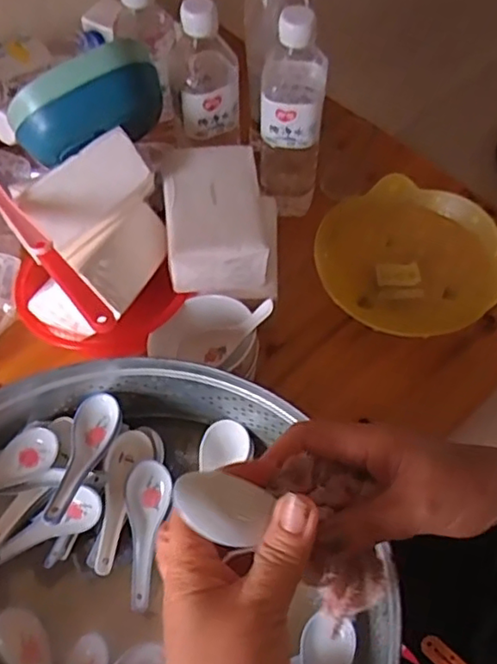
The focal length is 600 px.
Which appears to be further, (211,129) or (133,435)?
(211,129)

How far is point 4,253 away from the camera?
2.015 ft

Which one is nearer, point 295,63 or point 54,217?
point 54,217

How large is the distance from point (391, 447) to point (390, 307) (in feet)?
1.056

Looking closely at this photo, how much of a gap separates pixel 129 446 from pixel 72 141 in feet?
0.912

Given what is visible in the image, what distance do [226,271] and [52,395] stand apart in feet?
0.627

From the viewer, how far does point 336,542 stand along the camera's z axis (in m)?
0.294

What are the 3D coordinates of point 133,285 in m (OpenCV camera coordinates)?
(-0.107, -0.039, 0.569)

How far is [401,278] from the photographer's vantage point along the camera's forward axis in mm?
650

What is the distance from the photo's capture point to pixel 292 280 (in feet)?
2.152

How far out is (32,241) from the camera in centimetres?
50.9

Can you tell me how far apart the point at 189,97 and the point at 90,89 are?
0.104m

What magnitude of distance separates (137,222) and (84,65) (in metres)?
0.135

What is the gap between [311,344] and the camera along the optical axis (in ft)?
2.074

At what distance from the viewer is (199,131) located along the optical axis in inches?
25.06

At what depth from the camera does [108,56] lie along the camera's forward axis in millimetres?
545

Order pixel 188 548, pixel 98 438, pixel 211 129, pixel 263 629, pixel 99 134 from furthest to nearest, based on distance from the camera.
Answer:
pixel 211 129
pixel 99 134
pixel 98 438
pixel 188 548
pixel 263 629

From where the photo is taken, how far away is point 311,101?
23.45 inches

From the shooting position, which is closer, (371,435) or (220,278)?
(371,435)

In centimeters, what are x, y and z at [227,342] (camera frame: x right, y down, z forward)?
(-2.0, 1.4, 57.5)

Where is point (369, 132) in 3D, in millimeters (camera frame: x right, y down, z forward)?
(149, -238, 784)

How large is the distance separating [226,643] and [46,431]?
329mm

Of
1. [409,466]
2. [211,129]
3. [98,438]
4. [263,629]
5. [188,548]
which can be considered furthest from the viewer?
[211,129]
